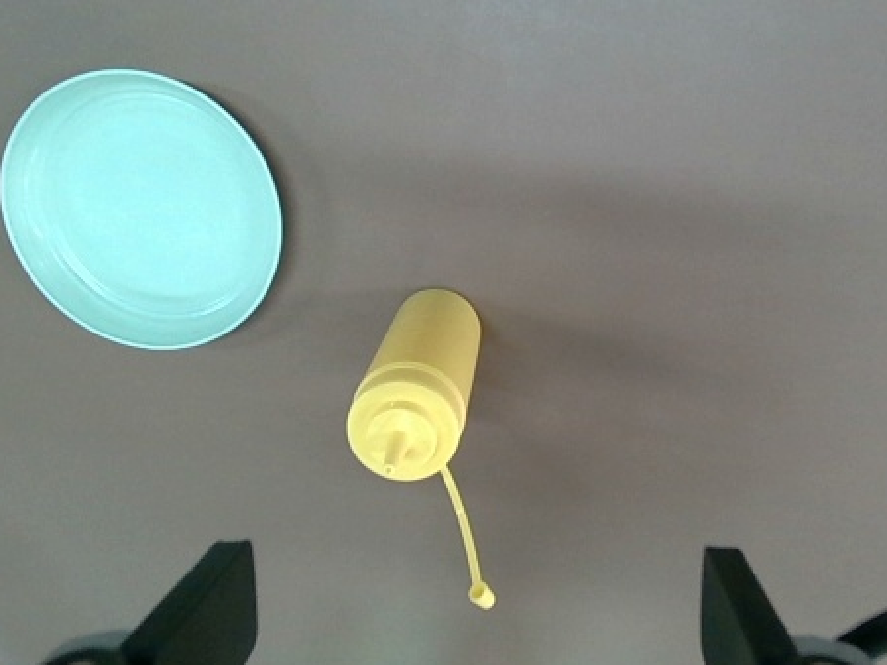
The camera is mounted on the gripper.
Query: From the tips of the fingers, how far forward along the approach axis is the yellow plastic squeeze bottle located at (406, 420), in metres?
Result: 0.238
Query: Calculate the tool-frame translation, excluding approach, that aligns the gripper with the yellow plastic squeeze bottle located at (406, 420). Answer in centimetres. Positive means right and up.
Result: (-5.6, -3.9)
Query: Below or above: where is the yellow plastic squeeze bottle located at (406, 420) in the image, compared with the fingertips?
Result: above
